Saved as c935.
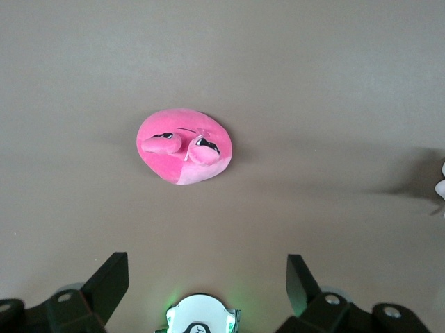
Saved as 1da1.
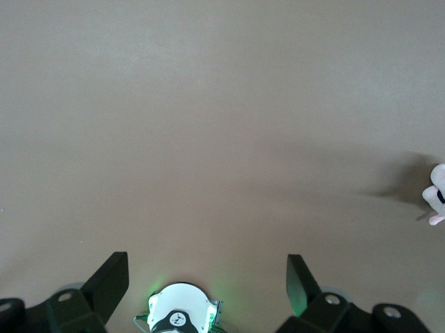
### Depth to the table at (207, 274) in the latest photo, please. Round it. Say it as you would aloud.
Sixty-nine centimetres

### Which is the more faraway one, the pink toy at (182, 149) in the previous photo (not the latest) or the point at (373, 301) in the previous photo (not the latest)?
The point at (373, 301) in the previous photo (not the latest)

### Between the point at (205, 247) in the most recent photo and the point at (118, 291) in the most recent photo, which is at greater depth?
The point at (205, 247) in the most recent photo

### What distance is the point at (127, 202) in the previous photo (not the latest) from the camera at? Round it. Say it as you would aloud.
Sixty-four centimetres

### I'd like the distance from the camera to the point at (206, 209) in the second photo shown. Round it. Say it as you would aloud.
Sixty-four centimetres

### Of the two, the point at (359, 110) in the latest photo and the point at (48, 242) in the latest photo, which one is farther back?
The point at (48, 242) in the latest photo

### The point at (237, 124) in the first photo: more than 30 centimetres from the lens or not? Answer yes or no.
Yes

